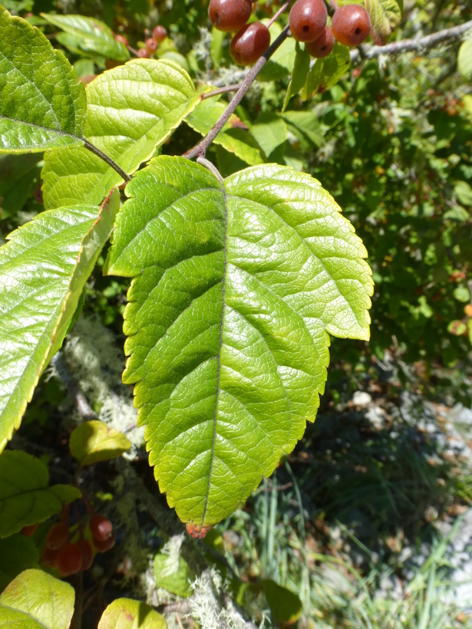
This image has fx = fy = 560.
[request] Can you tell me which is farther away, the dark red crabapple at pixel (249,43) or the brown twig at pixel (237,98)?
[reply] The dark red crabapple
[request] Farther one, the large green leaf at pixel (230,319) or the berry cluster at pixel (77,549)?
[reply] The berry cluster
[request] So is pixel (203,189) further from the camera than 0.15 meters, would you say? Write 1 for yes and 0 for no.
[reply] 0
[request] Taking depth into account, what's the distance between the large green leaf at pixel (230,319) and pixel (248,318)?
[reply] 0.004 meters
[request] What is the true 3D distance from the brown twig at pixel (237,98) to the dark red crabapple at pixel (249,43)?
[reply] 0.035 meters
